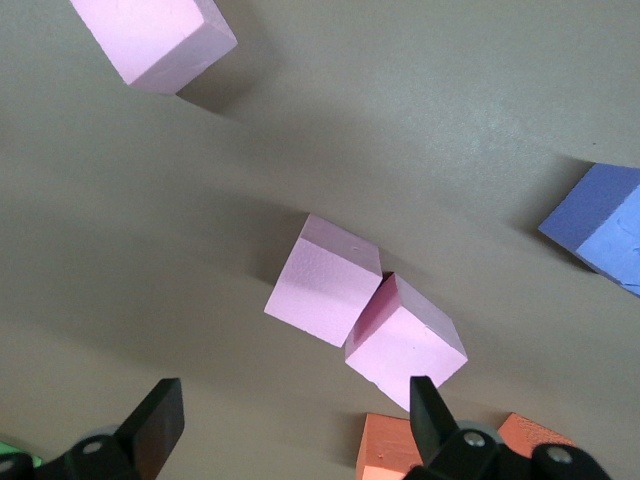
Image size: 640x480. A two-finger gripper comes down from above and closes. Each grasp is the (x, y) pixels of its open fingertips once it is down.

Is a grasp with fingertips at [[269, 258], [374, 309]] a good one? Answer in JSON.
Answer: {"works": true}

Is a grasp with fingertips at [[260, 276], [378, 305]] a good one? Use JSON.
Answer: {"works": true}

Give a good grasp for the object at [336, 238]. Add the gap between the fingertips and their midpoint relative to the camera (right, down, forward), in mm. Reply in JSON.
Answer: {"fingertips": [[275, 252], [375, 302]], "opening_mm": 81, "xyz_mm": [3, 26, 280]}

